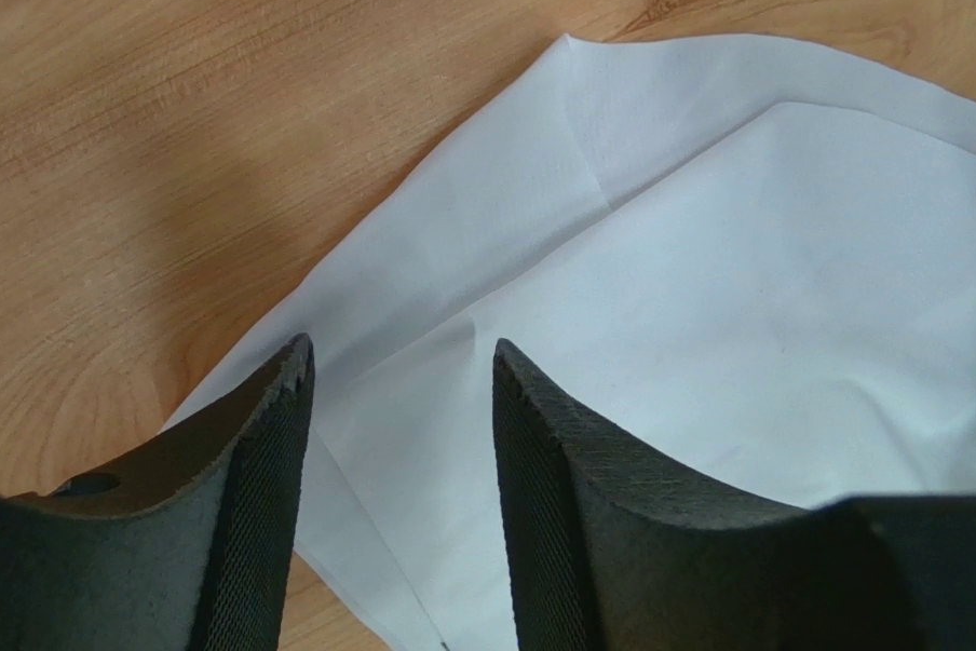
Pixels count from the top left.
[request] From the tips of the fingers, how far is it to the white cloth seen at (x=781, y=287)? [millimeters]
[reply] 104 mm
